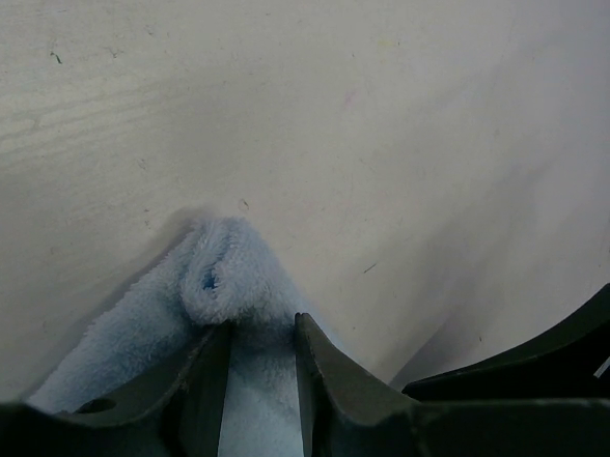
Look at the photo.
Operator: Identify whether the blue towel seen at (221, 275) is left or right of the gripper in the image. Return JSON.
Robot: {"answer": "left"}
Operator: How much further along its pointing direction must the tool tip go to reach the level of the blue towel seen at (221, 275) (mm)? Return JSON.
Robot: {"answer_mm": 6}
